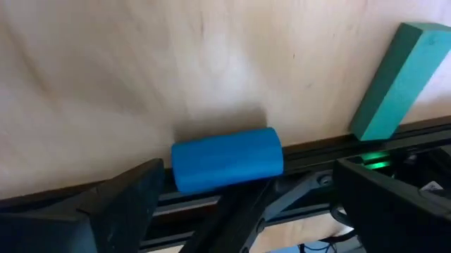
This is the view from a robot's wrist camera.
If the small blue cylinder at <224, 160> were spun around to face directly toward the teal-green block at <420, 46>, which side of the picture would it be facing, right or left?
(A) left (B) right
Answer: B
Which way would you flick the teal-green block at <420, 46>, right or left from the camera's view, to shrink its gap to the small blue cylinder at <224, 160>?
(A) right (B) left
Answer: B
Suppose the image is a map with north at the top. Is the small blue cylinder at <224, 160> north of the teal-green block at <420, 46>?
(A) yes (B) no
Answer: B
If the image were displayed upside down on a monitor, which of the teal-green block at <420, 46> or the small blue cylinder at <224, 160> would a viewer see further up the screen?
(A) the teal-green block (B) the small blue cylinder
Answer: B
